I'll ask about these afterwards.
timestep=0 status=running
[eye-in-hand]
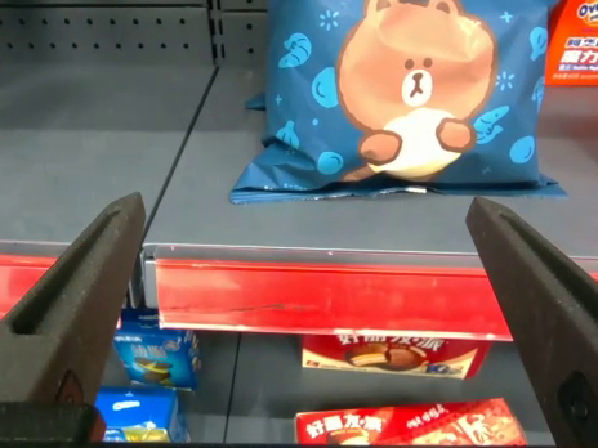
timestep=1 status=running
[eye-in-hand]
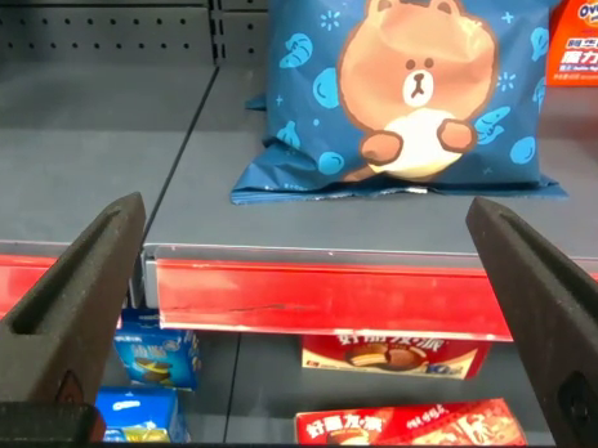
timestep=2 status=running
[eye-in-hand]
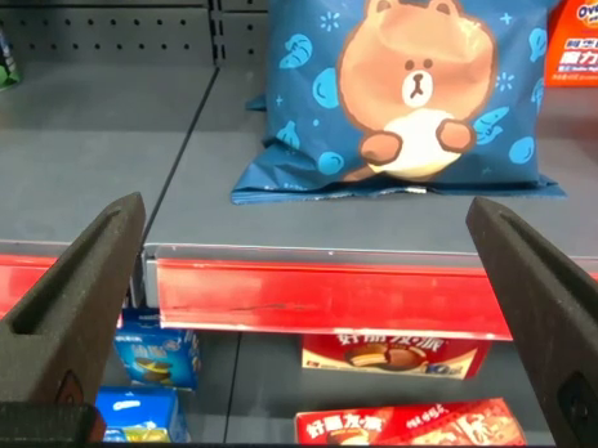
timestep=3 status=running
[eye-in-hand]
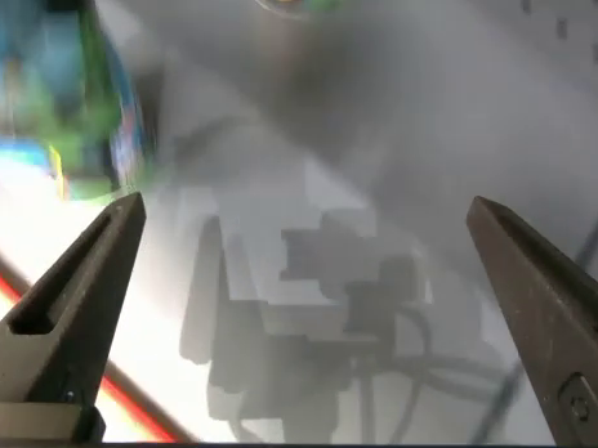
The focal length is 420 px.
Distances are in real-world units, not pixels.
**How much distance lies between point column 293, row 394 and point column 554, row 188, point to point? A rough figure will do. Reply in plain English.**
Around 195 mm, point to point.

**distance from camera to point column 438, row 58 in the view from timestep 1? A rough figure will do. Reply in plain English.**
224 mm or so.

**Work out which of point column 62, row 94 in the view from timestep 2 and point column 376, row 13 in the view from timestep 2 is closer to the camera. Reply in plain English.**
Closer: point column 376, row 13 in the view from timestep 2

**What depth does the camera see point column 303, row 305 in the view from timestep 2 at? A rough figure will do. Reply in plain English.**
236 mm from the camera.

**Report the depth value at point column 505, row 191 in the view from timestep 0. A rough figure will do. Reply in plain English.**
Somewhere near 274 mm.

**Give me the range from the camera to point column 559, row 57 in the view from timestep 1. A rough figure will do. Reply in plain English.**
Maybe 397 mm.

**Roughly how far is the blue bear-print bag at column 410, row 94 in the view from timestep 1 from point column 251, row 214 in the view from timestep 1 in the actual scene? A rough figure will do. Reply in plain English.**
Roughly 112 mm in a straight line.

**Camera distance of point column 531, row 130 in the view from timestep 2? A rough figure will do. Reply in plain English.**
Its depth is about 245 mm.

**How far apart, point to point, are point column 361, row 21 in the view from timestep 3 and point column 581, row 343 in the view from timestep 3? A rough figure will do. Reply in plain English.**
roughly 244 mm

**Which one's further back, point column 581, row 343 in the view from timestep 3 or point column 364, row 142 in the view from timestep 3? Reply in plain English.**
I think point column 364, row 142 in the view from timestep 3.

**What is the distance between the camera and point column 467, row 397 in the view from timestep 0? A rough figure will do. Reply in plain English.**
Its depth is about 609 mm.

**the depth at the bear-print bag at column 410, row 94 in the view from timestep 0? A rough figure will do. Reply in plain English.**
Close to 228 mm.

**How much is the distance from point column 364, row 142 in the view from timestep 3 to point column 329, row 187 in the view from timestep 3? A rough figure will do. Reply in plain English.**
36 mm

